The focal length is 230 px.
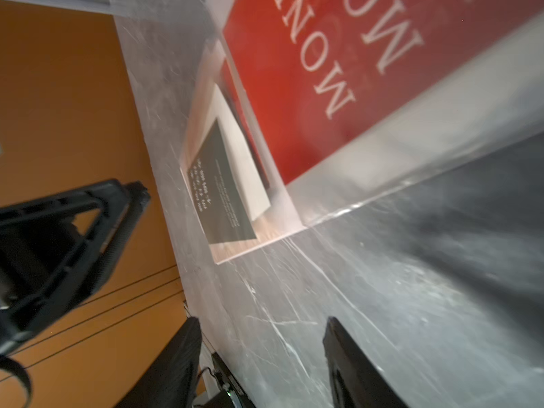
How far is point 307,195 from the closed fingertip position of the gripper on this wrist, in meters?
0.063

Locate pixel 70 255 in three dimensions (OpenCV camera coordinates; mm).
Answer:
(-110, 26, 120)

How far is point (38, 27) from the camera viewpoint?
1.434 feet

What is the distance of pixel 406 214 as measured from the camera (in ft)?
0.338

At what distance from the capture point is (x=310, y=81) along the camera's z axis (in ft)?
0.332

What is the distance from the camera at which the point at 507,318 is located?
0.086 meters

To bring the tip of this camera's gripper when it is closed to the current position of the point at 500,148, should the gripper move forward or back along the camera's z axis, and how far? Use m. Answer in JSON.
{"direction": "back", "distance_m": 0.021}

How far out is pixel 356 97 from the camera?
8.8cm

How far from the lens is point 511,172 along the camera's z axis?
7.5 cm

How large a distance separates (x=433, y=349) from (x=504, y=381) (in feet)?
0.074

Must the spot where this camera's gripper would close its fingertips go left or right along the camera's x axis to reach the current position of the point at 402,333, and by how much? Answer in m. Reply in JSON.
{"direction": "right", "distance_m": 0.069}

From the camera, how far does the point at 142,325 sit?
0.578m

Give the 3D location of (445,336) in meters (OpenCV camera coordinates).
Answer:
(0.075, 0.053, 0.104)

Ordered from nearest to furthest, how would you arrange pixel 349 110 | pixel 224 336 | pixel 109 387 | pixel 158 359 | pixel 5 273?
pixel 158 359, pixel 349 110, pixel 5 273, pixel 224 336, pixel 109 387

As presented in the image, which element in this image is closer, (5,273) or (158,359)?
(158,359)

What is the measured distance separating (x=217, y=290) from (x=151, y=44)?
0.356 m

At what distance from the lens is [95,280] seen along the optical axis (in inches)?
6.16

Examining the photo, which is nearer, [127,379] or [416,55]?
[416,55]

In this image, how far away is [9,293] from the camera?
110 millimetres

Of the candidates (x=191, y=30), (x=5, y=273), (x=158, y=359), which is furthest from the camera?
(x=191, y=30)

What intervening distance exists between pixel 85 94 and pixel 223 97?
1.720 feet

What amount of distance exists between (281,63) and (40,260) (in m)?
0.163

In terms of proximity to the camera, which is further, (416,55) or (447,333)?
(447,333)

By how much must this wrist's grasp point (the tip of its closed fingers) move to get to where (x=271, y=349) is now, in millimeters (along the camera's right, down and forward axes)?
(3, 96, 152)

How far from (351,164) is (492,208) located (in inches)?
1.86

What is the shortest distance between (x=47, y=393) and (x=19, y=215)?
2.059 feet

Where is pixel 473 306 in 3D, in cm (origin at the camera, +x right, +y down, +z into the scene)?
(7.7, 3.7, 9.3)
